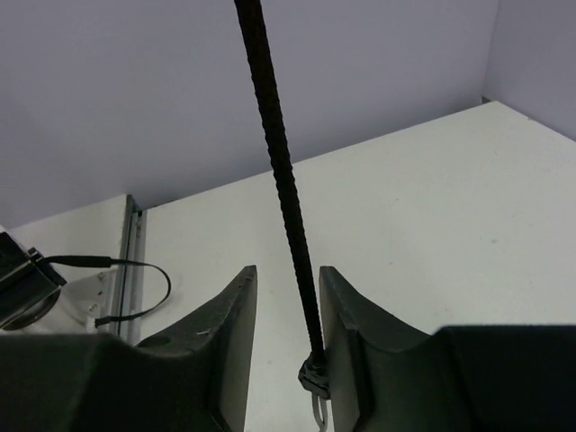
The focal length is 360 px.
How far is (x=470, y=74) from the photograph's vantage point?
690 mm

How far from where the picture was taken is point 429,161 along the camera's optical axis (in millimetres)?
582

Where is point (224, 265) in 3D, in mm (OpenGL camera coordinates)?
(-94, -66, -490)

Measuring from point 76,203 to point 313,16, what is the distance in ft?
1.72

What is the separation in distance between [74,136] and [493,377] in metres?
0.67

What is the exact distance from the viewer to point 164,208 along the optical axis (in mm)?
617

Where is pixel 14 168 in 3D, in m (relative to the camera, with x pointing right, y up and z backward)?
(-0.459, 0.082, -0.578)

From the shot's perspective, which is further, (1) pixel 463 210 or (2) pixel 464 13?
(2) pixel 464 13

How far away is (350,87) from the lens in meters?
0.64

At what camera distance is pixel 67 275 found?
1.652 ft

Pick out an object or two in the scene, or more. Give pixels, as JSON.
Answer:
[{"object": "cable", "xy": [287, 207]}]

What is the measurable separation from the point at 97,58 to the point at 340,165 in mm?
410

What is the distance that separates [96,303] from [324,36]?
20.76 inches

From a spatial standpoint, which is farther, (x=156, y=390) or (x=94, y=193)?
(x=94, y=193)

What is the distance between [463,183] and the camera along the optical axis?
20.77 inches

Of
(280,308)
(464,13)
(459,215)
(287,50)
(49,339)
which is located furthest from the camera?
(464,13)

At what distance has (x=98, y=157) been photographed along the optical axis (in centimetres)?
60.2

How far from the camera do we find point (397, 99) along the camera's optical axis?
680 millimetres
